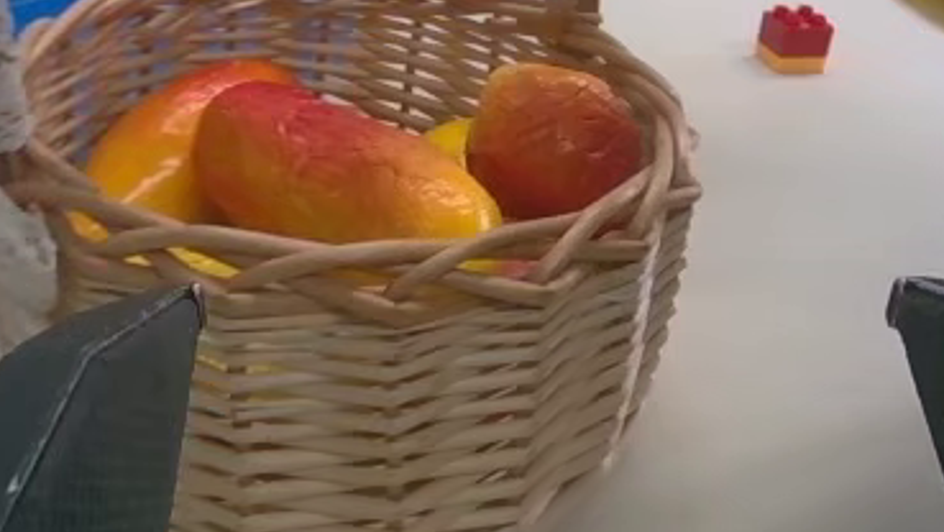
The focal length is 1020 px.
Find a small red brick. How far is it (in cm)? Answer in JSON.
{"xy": [794, 37], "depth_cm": 59.8}
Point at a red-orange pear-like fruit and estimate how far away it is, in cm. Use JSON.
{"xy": [551, 139], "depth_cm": 28.4}
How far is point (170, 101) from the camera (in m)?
0.309
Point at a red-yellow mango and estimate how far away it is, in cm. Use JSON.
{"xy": [341, 164], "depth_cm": 25.7}
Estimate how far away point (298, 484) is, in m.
0.226
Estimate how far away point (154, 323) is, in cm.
8.8
